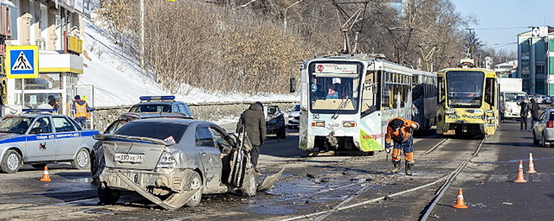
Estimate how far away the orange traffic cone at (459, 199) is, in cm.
1322.7
